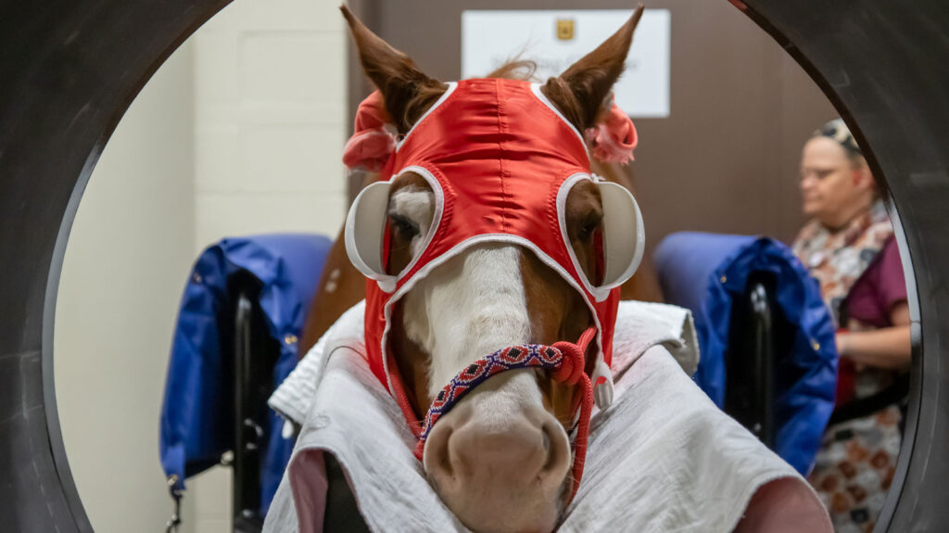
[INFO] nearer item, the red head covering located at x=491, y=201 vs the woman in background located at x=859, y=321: the red head covering
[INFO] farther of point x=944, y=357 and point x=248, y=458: point x=248, y=458
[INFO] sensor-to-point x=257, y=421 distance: 2.32 m
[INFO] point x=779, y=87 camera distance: 3.28 m
